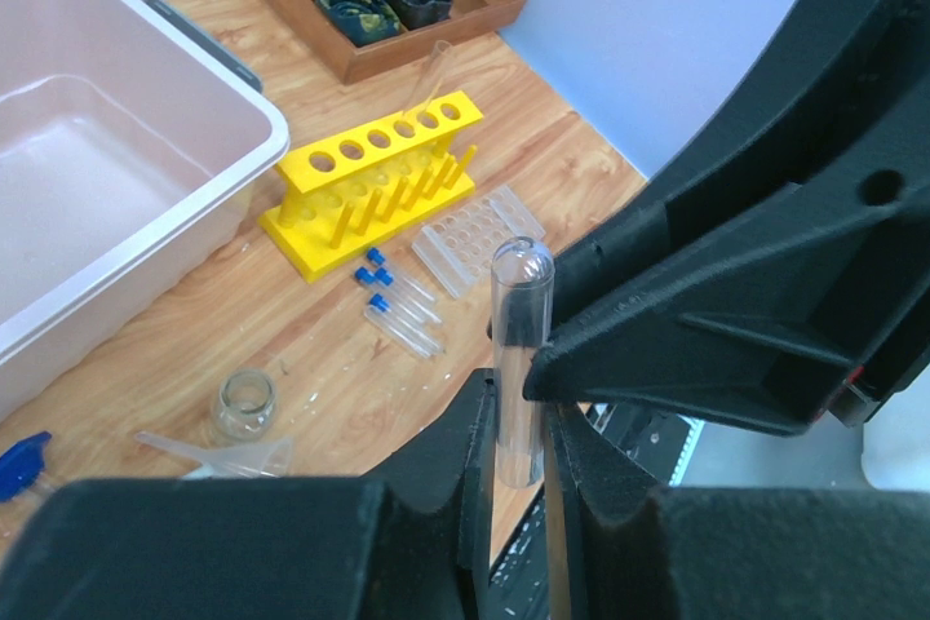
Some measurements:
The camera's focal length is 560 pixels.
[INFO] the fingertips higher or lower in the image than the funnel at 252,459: higher
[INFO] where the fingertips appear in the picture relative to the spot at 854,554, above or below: above
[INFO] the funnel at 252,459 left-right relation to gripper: left
